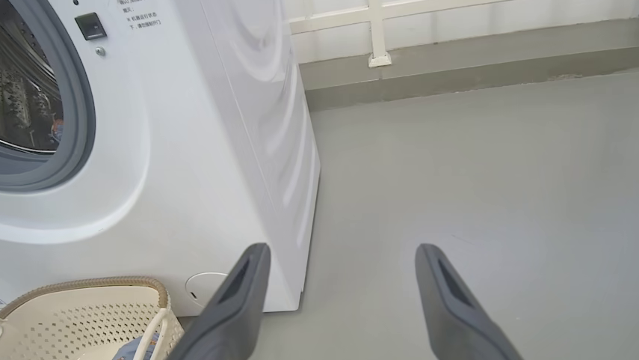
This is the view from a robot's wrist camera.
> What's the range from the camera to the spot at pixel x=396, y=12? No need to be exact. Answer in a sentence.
It's roughly 108 cm from the lens.
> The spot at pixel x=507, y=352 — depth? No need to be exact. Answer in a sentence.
That's 7 cm.
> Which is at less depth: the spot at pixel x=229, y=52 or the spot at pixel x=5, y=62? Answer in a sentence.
The spot at pixel x=229, y=52 is in front.
